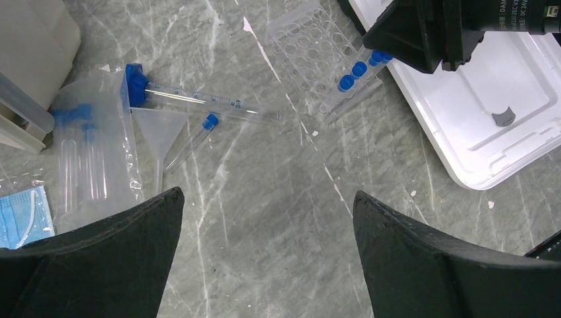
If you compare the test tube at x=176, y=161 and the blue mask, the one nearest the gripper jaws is the test tube.
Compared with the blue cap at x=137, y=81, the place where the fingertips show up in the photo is lower.
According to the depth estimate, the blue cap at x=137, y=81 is 11.6 inches from the camera.
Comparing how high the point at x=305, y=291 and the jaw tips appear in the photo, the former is lower.
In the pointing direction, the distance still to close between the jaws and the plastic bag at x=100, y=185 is 3.6 inches.
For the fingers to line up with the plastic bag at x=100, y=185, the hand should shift 7.5 inches left.
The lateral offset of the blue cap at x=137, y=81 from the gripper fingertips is 5.7 inches left.
